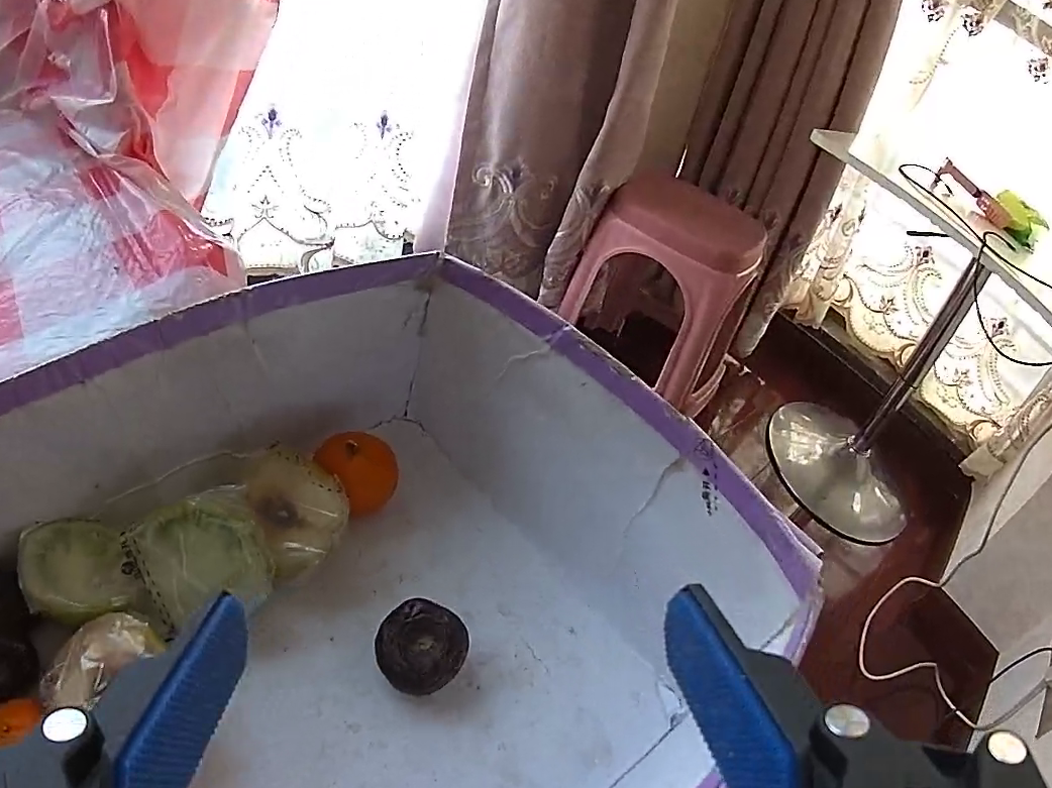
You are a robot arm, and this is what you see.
Edge to edge, the dark round fruit at column 423, row 638 spans 4cm.
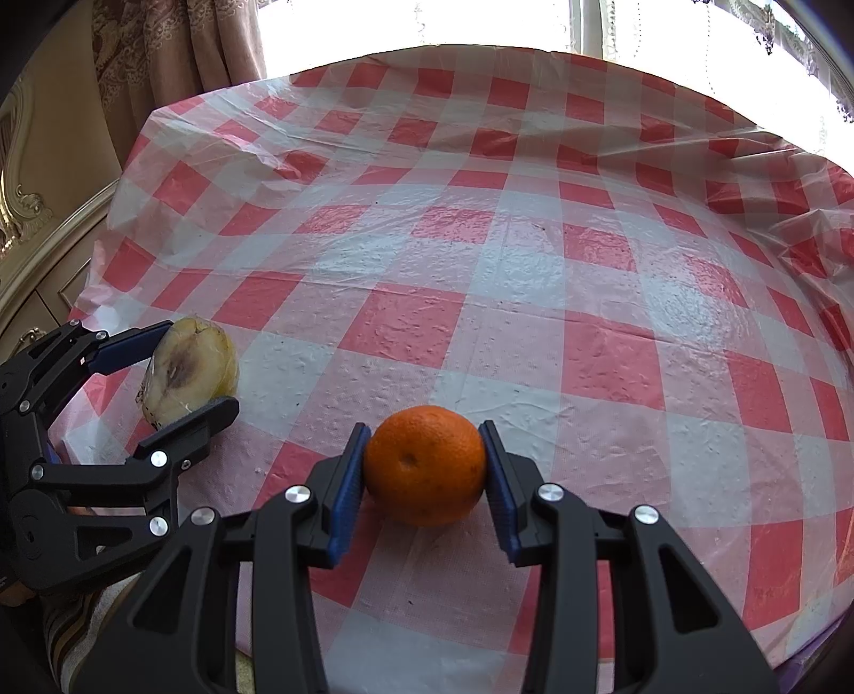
Edge to edge, the orange spans 4cm.
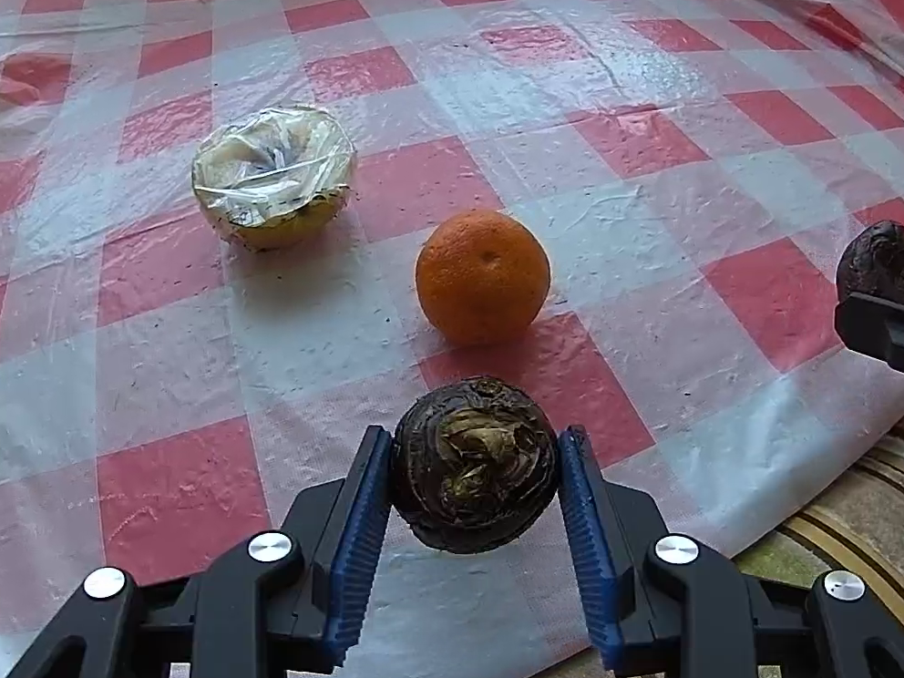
Edge to edge, the dark wrinkled fruit at column 474, row 463 spans 4cm.
